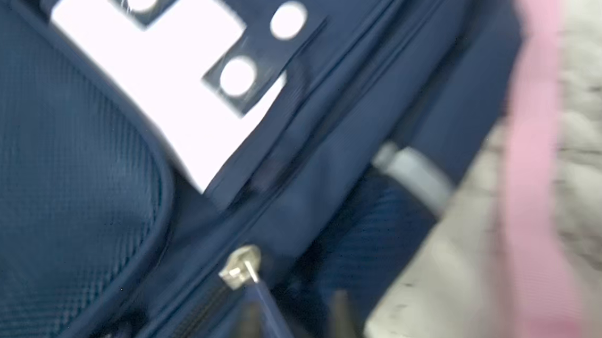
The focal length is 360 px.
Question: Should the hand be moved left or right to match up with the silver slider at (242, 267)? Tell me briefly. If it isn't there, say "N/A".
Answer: Confirmed: left.

